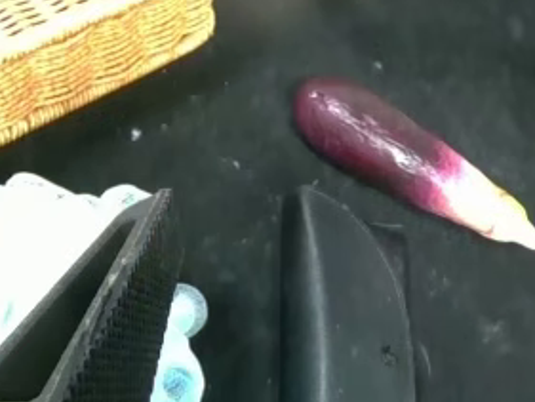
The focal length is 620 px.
| the purple eggplant seen at [358, 130]_width (meters) | 0.04 |
| physical length of the purple eggplant seen at [358, 130] (meters) | 0.15 |
